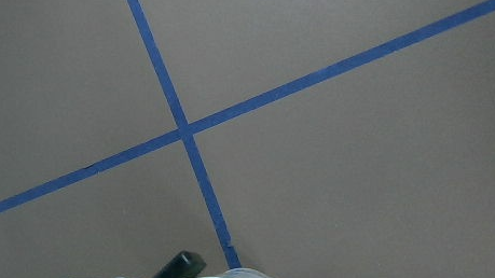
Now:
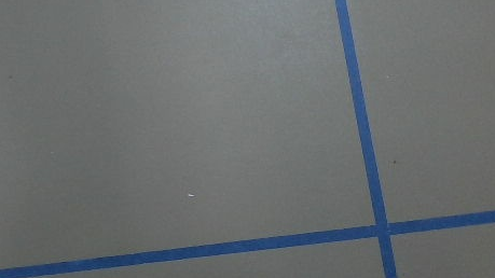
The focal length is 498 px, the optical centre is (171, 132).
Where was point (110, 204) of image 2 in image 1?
[334, 8]
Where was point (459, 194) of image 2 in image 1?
out of view
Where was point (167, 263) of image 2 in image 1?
[418, 46]
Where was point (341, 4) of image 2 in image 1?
out of view
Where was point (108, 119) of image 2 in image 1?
out of view
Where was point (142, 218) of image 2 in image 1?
[374, 10]
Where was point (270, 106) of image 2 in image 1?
out of view
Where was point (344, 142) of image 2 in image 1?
out of view
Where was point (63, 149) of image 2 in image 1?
out of view
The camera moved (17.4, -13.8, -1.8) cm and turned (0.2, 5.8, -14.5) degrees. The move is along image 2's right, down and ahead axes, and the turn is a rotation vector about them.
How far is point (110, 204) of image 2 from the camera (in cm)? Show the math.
In image 1: (334, 8)
Lens distortion: small
With the camera's turn undone = (334, 8) rotated by (-0.2, -5.8, 14.5) degrees = (305, 51)
Disparity in x = 305 - 110 = 195 px
Pixels from centre = 305 - 171 = 134 px
Depth = (focal length × move right - pixels from centre × move ahead) / disparity = (498 × 17.4 - 134 × (-1.8)) / 195 = (8665.2 - (-241.2)) / 195 = 8906.4 / 195 = 45.7 cm
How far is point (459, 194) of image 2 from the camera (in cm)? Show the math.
In image 1: out of view, so can't triangulate
Depth ≈ 43.0 cm
